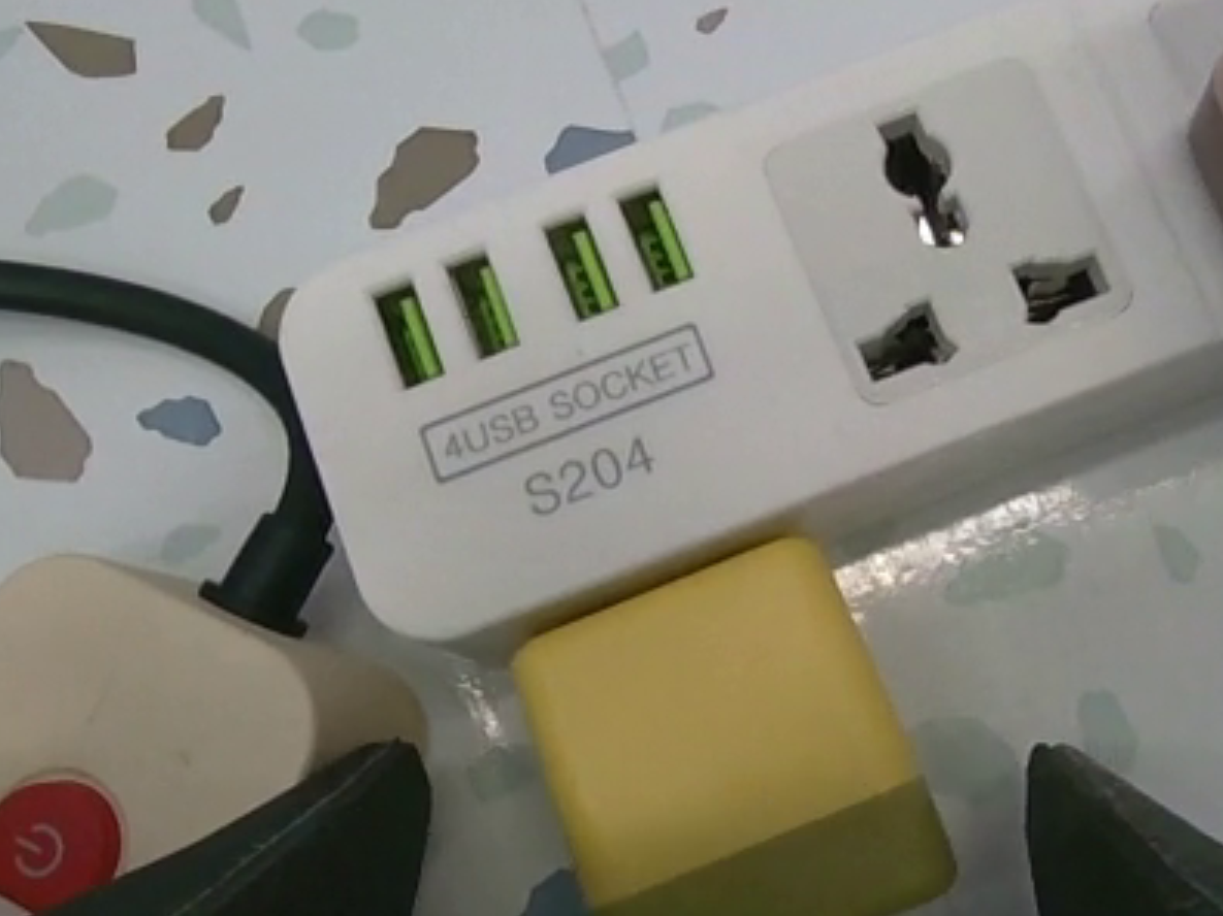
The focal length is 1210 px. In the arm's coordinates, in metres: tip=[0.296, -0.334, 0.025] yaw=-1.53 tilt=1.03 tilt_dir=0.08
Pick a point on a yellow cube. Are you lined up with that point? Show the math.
Yellow cube: pixel (750, 818)
Going straight down, the gripper lands at: (721, 772)
Gap right in the image ≈ 0.005 m
Gap up in the image ≈ -0.005 m
Image right, in the arm's axes = (cos(yaw), sin(yaw)) = (cos(-1.53), sin(-1.53)) = (0.041, -0.999)
Image up, in the arm's axes = (-sin(yaw), cos(yaw)) = (0.999, 0.041)
Move = gap right · image right + gap up · image up = 0.005 · (0.041, -0.999) + (-0.005) · (0.999, 0.041) = (-0.005, -0.005) m
Target = tip + move = (0.296, -0.334) + (-0.005, -0.005) = (0.291, -0.339) m
Length of the move = √((-0.005)² + (-0.005)²) = 0.007 m
Lined up (within 0.02 m)? 0.007 < 0.02, so yes
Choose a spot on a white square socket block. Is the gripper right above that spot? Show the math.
White square socket block: pixel (109, 719)
Going straight down, the gripper lands at: (721, 772)
Gap right in the image ≈ -0.067 m
Gap up in the image ≈ 0.006 m
Image right, in the arm's axes = (cos(yaw), sin(yaw)) = (cos(-1.53), sin(-1.53)) = (0.041, -0.999)
Image up, in the arm's axes = (-sin(yaw), cos(yaw)) = (0.999, 0.041)
Move = gap right · image right + gap up · image up = -0.067 · (0.041, -0.999) + 0.006 · (0.999, 0.041) = (0.003, 0.067) m
Target = tip + move = (0.296, -0.334) + (0.003, 0.067) = (0.299, -0.267) m
Length of the move = √(0.003² + 0.067²) = 0.067 m
Lined up (within 0.02 m)? 0.067 ≥ 0.02, so no
